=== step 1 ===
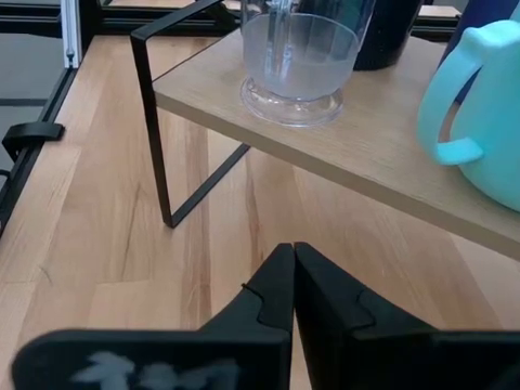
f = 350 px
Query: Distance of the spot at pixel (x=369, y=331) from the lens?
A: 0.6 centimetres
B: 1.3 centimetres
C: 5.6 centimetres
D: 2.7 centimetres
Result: C
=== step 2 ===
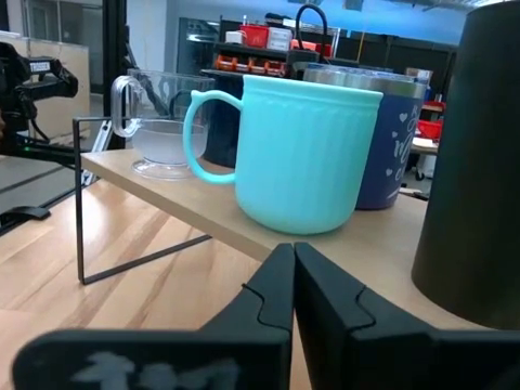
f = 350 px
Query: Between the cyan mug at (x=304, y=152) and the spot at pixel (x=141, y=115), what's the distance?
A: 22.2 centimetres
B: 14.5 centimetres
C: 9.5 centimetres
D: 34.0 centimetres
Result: B
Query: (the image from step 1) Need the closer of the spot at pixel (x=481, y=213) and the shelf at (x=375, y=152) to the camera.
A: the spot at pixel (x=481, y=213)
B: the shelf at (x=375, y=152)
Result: A
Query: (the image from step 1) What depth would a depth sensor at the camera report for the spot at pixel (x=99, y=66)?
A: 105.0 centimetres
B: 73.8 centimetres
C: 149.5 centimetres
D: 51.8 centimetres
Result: D
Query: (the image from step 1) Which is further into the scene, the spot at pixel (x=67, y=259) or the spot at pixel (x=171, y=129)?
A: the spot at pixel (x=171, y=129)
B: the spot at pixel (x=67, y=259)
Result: A
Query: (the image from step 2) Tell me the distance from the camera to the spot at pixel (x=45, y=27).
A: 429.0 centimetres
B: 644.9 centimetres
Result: A
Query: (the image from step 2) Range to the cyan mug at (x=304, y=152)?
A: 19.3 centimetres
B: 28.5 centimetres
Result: A
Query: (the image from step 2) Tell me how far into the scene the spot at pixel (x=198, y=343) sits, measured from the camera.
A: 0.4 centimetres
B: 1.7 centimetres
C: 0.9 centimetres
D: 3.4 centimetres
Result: D
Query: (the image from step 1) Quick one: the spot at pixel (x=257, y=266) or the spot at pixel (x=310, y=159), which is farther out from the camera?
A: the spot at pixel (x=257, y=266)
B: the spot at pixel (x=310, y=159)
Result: A
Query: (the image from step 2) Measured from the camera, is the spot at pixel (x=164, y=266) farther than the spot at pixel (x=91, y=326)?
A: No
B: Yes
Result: B
